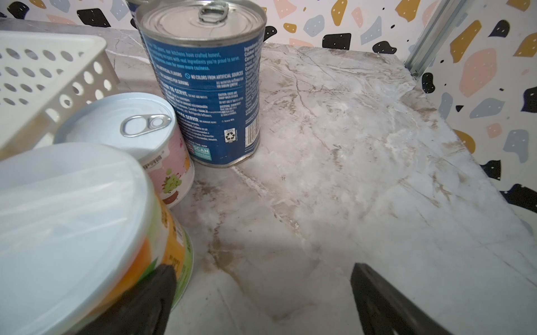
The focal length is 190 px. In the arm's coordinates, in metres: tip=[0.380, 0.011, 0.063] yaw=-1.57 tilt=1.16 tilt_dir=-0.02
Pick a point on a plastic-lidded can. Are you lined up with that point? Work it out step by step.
Plastic-lidded can: at (66, 208)
Going straight down, the gripper lands at: (262, 291)
Error right in the image ≈ -0.078 m
Error up in the image ≈ 0.012 m
Image right, in the arm's axes = (cos(yaw), sin(yaw)) = (cos(-1.57), sin(-1.57)) = (0.001, -1.000)
Image up, in the arm's axes = (-sin(yaw), cos(yaw)) = (1.000, 0.001)
Move = error right * image right + error up * image up = -0.078 * (0.001, -1.000) + 0.012 * (1.000, 0.001) = (0.012, 0.078) m
Target = tip + move = (0.380, 0.011) + (0.012, 0.078) = (0.392, 0.089) m
Length of the move = sqrt(0.012^2 + 0.078^2) = 0.079 m
Lined up (within 0.02 m)? 0.079 >= 0.02, so no
